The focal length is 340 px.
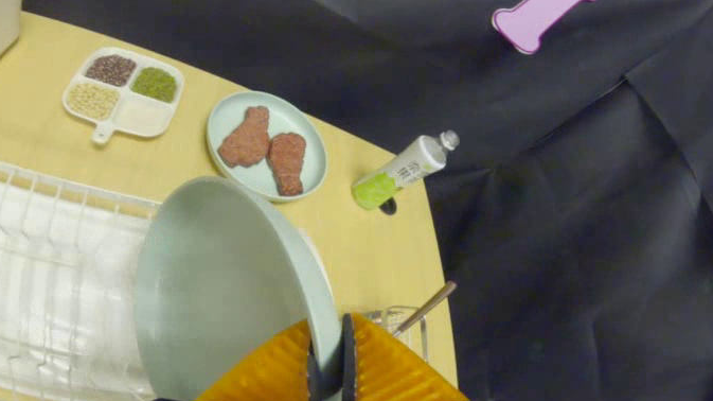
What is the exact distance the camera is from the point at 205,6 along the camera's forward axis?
1.453ft

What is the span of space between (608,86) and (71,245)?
1.205 metres

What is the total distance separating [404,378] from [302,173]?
46.4 cm

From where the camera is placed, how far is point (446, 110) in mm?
786

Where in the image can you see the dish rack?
(16, 284)

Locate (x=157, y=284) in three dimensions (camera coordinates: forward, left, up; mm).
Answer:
(220, 149, -76)

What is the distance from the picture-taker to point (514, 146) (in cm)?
94.1

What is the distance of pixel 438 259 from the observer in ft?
2.194

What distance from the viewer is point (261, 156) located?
1.602ft

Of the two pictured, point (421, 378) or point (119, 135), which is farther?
point (119, 135)

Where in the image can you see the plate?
(225, 290)

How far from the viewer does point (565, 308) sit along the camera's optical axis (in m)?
0.735

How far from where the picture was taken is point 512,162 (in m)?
0.974

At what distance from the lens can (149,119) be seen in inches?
15.39

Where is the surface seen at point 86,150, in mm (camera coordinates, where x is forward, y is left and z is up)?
(318, 331, 67)

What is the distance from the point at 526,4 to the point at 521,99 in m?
0.309

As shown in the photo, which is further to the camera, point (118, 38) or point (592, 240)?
point (592, 240)

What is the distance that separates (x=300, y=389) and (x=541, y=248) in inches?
36.33

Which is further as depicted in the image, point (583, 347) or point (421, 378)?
point (583, 347)

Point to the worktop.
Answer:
[378,250]
